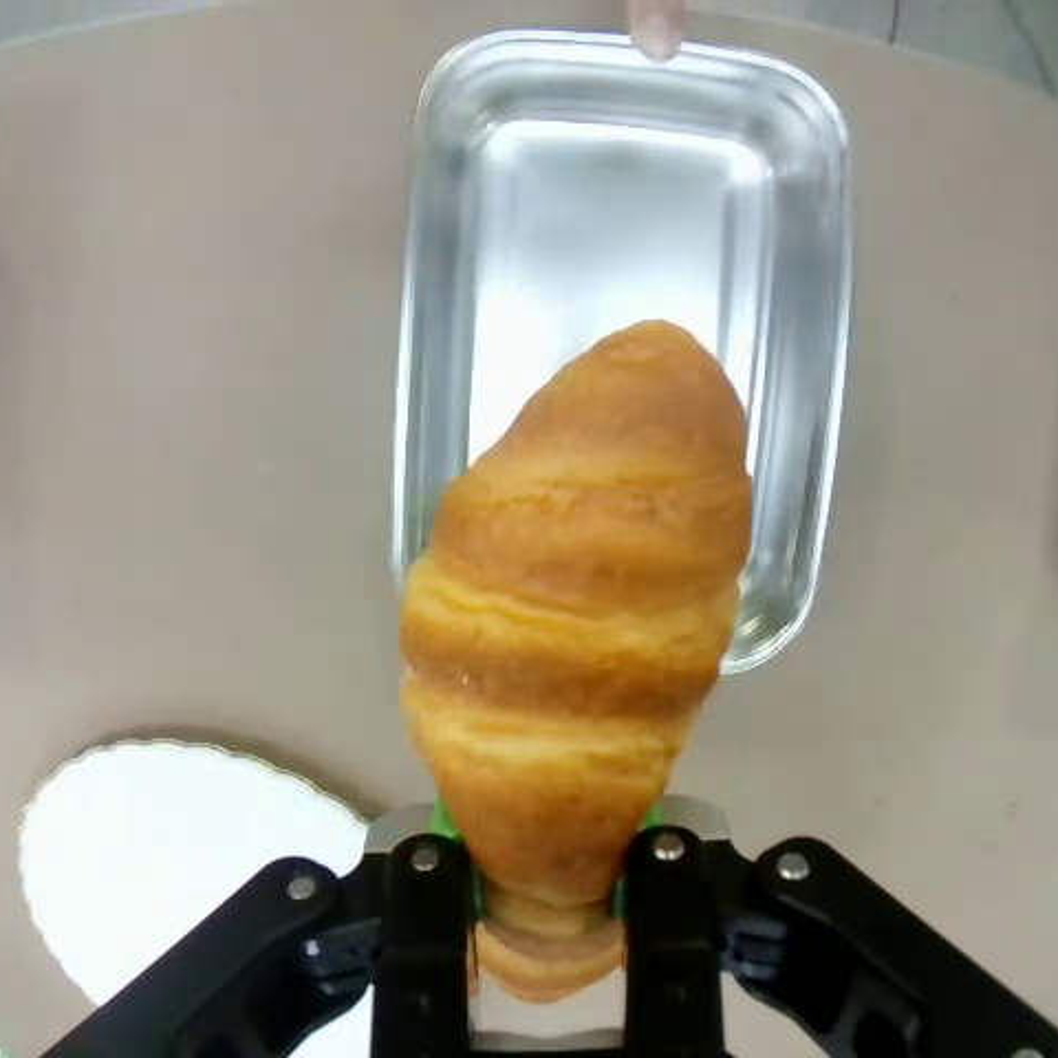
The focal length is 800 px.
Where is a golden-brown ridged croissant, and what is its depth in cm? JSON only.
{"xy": [576, 598], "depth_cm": 10.7}
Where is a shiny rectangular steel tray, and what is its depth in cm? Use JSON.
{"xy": [796, 331], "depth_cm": 24.0}
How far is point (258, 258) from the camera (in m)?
0.268
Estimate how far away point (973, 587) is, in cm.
28.5
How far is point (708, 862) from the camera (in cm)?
10.3
